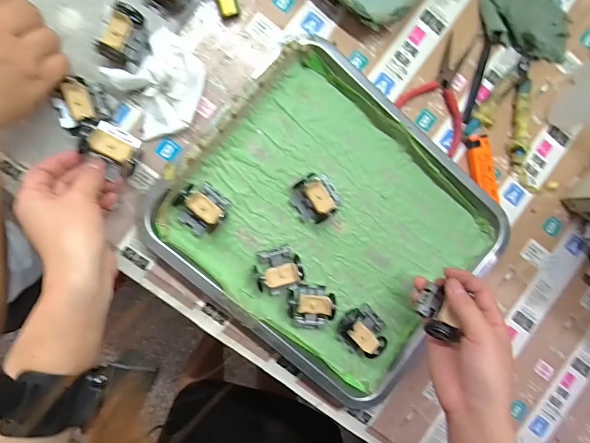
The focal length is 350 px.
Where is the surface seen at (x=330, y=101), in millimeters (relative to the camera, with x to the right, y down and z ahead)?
(36, -124, 365)

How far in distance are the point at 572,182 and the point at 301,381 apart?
385 mm

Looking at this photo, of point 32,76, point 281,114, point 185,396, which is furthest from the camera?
point 185,396

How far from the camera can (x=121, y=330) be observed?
111.4cm

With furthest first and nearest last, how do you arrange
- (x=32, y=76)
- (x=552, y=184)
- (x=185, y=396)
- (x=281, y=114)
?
(x=185, y=396), (x=552, y=184), (x=281, y=114), (x=32, y=76)

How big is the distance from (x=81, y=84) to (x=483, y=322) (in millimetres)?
401

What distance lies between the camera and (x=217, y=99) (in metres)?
0.35

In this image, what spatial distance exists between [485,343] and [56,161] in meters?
0.38

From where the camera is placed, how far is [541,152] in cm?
40.2

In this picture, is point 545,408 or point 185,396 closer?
point 545,408

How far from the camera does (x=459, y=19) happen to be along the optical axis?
1.249ft

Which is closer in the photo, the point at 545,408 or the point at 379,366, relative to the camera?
the point at 379,366

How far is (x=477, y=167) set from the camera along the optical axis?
379 mm

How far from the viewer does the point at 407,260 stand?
0.39 metres

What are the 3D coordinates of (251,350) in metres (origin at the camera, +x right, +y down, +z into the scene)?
(-0.046, 0.137, 0.372)

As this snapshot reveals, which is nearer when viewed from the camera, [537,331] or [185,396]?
[537,331]

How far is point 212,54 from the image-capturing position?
348mm

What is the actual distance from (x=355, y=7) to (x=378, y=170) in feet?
0.52

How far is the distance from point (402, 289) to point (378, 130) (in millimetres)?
173

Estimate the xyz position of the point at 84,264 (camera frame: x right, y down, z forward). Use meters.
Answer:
(-0.143, 0.029, 0.239)

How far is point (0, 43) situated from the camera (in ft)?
0.85

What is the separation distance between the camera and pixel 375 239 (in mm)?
374

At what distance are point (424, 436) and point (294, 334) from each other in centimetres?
19.3
